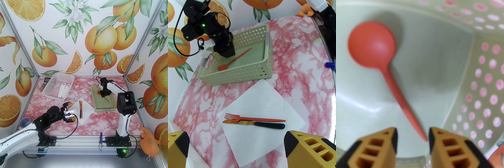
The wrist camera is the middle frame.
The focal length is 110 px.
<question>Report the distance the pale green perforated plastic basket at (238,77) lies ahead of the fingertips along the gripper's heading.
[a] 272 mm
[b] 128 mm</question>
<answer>a</answer>
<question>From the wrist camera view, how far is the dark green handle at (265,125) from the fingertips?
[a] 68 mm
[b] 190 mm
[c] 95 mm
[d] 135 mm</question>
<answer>b</answer>
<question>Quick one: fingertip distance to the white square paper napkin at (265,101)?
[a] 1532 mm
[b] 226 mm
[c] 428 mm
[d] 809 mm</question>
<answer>b</answer>
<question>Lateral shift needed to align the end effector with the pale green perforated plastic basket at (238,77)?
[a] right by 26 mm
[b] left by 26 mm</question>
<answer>a</answer>
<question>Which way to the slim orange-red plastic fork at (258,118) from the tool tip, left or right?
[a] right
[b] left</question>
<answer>a</answer>
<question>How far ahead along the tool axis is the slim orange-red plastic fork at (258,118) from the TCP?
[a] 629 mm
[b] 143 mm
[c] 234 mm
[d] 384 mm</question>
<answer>b</answer>
